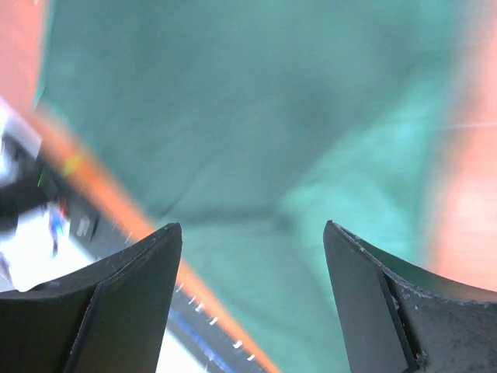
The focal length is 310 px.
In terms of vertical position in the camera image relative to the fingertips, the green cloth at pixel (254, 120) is further up.
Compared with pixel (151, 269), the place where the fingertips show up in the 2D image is higher.
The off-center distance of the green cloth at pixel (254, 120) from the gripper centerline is 0.1 cm to the right.
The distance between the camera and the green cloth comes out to 23.1 cm.
